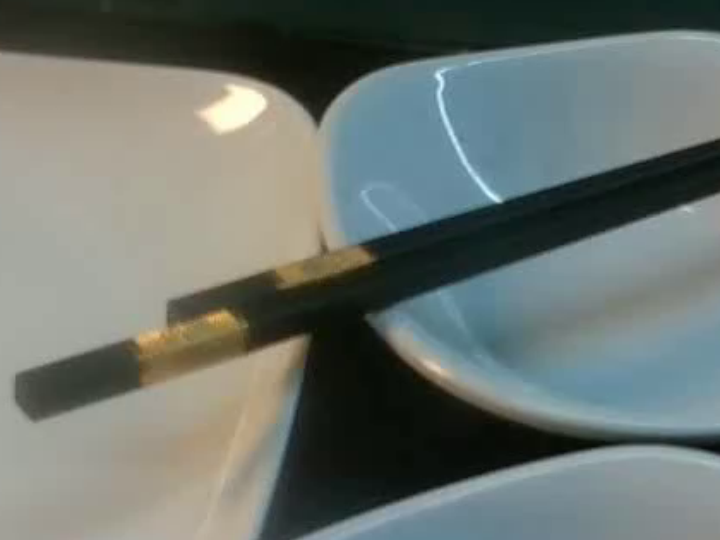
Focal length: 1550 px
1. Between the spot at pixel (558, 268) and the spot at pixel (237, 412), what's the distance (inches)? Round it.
~3 inches
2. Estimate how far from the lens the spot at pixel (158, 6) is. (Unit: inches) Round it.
About 16 inches.
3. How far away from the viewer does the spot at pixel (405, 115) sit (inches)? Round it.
About 13 inches.
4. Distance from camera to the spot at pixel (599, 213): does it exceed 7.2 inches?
yes
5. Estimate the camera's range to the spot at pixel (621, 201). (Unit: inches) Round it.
I'd say 12 inches.
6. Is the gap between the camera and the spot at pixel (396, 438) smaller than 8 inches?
no
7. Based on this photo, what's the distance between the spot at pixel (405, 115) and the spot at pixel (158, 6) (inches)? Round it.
4 inches or so.
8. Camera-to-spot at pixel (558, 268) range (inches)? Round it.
I'd say 13 inches.
